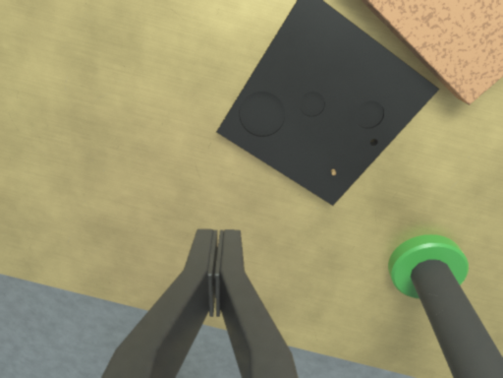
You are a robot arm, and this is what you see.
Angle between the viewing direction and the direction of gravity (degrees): 29°
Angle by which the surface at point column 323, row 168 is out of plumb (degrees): 90°
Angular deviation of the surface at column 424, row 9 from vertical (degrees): 90°
